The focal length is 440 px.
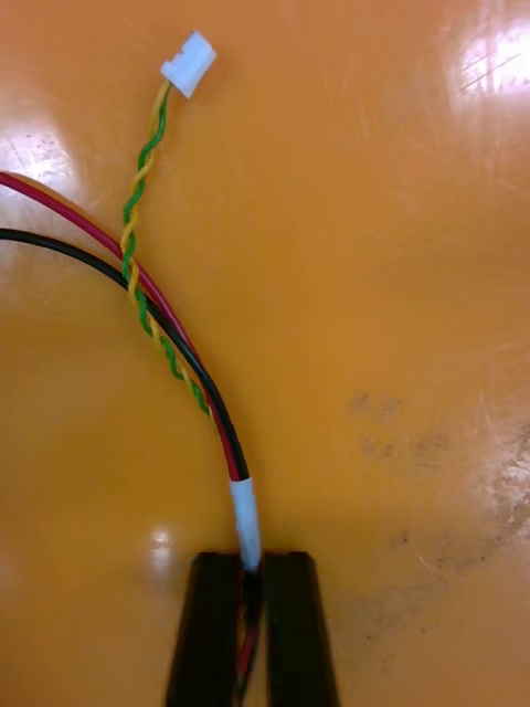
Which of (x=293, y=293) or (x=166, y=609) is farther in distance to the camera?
(x=166, y=609)

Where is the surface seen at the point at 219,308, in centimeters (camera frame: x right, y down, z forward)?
(-0.7, -0.8, 8.3)

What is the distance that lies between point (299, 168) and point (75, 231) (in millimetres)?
42

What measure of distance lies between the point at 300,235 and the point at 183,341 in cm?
2.9

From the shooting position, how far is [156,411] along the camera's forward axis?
9.0 centimetres

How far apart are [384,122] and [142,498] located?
0.290 ft

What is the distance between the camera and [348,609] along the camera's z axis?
10.5 centimetres

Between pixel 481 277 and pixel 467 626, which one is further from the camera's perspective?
pixel 467 626

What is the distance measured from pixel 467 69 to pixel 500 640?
0.417ft

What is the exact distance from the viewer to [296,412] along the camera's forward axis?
0.294 ft

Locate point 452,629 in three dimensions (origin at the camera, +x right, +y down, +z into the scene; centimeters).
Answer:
(4.9, 6.8, 10.7)

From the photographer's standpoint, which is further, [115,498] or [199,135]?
[115,498]

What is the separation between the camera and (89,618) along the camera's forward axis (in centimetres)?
10.6

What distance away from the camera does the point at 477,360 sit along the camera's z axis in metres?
0.086

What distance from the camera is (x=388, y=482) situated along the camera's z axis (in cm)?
9.4

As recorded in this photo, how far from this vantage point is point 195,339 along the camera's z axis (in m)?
0.085

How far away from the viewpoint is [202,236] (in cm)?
7.9

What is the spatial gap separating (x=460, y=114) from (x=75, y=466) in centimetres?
10.1

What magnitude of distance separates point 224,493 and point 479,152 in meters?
0.083

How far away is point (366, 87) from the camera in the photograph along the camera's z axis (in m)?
0.072

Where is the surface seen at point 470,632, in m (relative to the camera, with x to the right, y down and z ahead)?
(0.054, 0.069, 0.107)
